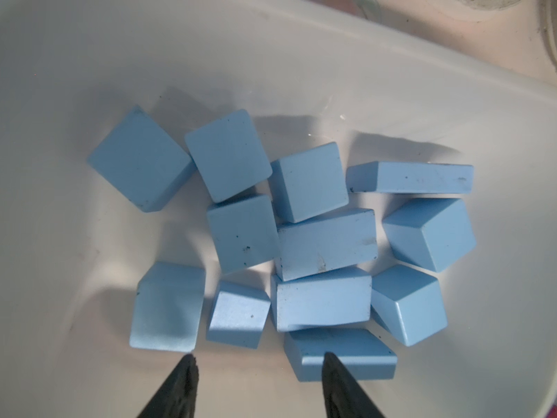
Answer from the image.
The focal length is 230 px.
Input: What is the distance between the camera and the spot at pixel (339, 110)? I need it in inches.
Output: 5.5 in
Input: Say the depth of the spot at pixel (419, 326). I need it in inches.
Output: 5.6 in
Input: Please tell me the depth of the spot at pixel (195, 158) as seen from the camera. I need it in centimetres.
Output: 10.0 cm
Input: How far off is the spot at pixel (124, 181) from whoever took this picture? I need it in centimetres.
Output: 9.1 cm
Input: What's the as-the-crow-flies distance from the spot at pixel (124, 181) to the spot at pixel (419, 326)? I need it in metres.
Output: 0.172 m
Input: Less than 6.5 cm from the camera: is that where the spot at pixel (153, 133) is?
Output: No
